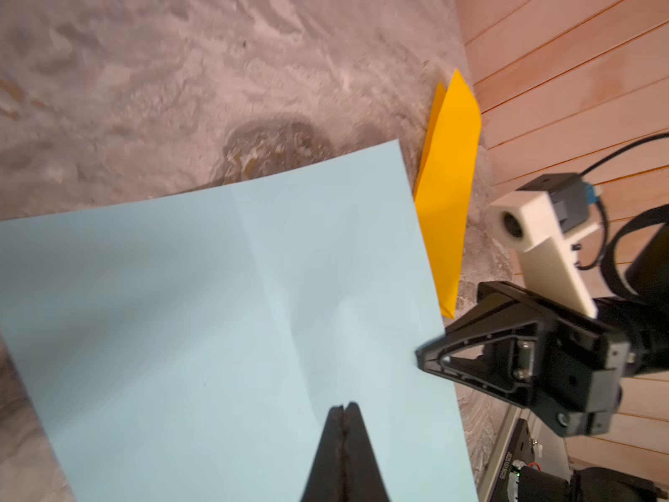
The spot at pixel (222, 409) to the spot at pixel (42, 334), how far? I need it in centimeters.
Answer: About 8.0 cm
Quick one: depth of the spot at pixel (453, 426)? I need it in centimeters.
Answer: About 20.0 cm
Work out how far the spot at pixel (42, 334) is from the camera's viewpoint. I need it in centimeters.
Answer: About 11.1 cm
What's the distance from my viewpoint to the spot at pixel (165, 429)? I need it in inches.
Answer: About 5.2 in
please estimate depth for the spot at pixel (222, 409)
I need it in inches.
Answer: About 5.8 in
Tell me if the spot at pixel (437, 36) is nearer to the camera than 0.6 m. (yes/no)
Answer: Yes
